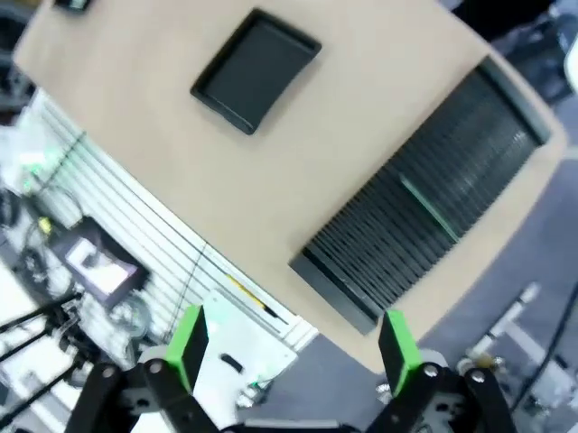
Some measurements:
Q1. Please compute the straight-line distance between the rack near (397,243) and the BCB near (432,208). I need it in cm. A rough figure will do. Leave out the unit.
A1. 8

Q2. Does the rack near (397,243) appear deeper in the image than pixel (114,305)? Yes or no?
A2. No

Q3. Tell me how far into the scene pixel (365,76) sits, measured from the camera. I need it in cm. A rough figure will do. Leave out the unit.
A3. 48

Q4. is the BCB near (432,208) more distant from the lens than pixel (368,340)
Yes or no?
A4. No

Q5. How far off is pixel (525,135) from whoever took this picture? I need it in cm. A rough figure will do. Leave out the unit.
A5. 44

Q6. Not the pixel distance, the real one: how far is pixel (365,76) from pixel (368,340)? I need it in cm. A rough figure will do. Leave out the unit.
A6. 46

